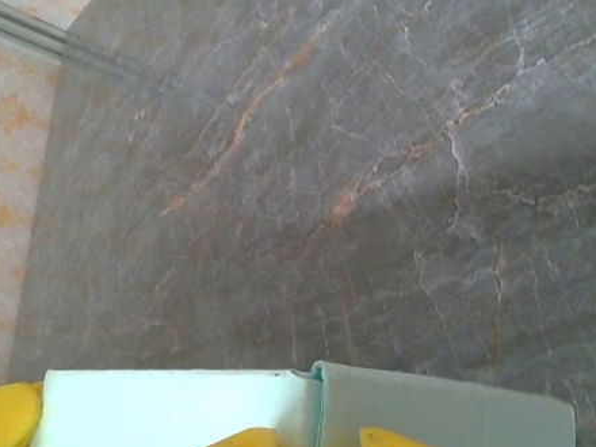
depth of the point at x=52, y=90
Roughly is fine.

31 inches.

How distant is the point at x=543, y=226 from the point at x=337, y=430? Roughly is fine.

4 inches.

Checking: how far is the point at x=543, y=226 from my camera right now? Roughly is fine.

7 inches.

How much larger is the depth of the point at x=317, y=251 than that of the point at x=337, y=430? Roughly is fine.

6 inches.

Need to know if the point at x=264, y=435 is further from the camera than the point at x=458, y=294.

No.

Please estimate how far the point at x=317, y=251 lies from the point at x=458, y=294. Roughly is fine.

3 inches.

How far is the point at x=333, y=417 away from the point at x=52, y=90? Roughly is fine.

32 inches.

